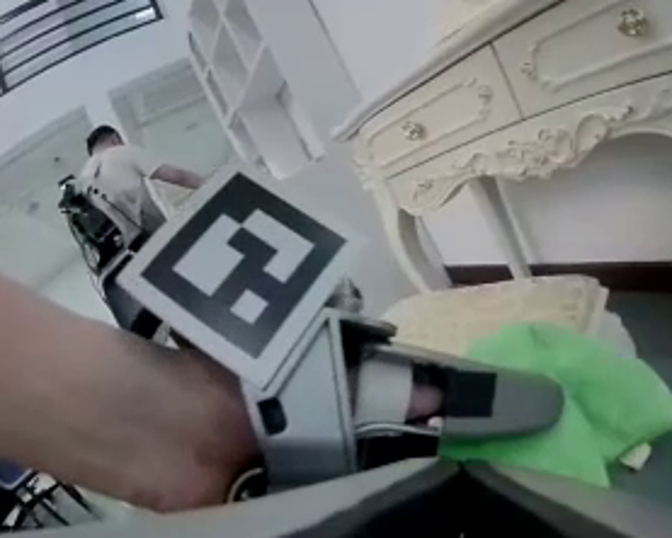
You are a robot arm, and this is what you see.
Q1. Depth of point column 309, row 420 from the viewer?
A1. 11.6 centimeters.

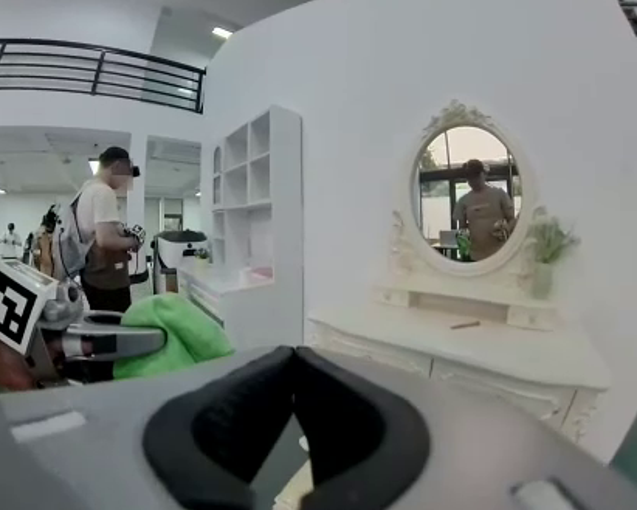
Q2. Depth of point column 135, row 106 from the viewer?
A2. 226.9 centimeters.

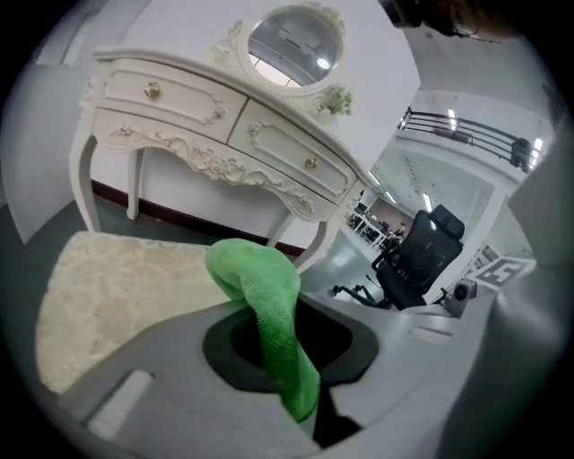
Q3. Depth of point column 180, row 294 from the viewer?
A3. 15.4 centimeters.

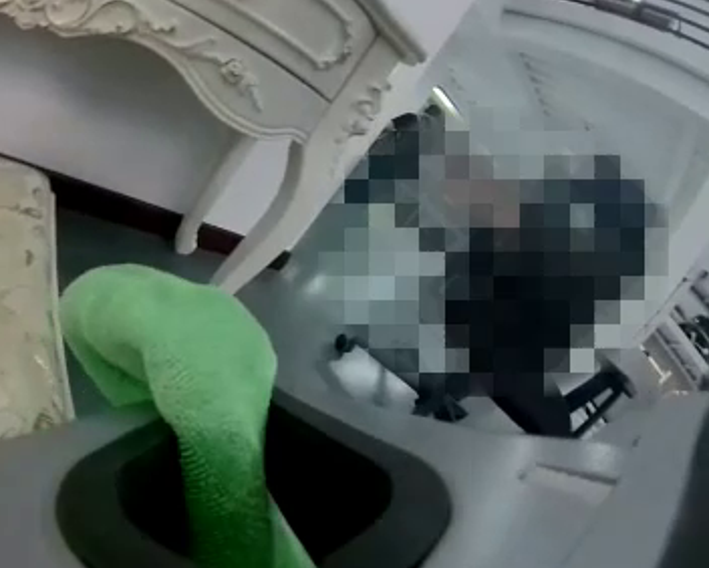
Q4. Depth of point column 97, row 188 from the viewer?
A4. 61.5 centimeters.

